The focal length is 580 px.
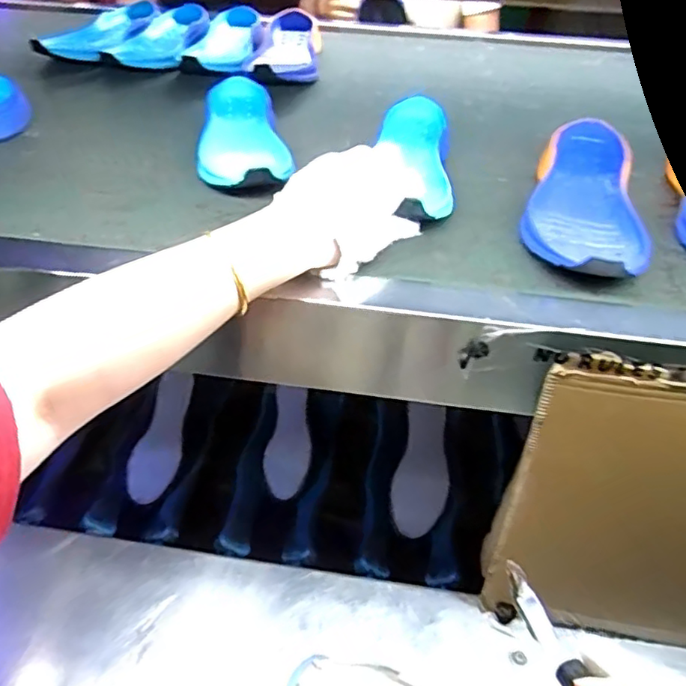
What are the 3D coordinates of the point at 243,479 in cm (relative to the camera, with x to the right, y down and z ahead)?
(-14.8, 20.2, 86.4)

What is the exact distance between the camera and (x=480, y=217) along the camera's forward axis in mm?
552

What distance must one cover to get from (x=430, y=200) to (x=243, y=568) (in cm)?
50.2

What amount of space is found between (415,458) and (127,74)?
2.211 ft

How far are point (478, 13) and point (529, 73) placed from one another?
1.912 ft

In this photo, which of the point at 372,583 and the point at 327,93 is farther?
the point at 327,93

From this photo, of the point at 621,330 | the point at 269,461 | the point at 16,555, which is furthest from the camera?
the point at 269,461

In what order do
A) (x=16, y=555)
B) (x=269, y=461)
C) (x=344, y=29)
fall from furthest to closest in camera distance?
(x=344, y=29)
(x=269, y=461)
(x=16, y=555)

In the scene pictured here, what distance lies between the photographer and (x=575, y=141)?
59.9 centimetres

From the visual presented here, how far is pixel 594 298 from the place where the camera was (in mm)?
453

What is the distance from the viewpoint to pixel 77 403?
12.91 inches

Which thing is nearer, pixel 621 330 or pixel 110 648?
pixel 621 330

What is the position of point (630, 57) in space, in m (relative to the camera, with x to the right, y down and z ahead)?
(0.464, -0.462, 0.945)

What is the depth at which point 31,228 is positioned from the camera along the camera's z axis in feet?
1.706

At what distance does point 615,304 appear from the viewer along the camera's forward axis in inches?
17.72

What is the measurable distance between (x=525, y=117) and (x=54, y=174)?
0.557 metres

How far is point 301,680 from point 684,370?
1.578 feet

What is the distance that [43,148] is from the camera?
2.111 feet

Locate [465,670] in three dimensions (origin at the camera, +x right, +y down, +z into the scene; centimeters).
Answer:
(13.3, 35.5, 63.4)

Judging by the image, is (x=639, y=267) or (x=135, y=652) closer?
(x=639, y=267)

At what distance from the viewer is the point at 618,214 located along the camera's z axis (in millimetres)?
523

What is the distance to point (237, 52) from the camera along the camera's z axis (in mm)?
850

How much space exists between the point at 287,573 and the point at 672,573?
492 millimetres
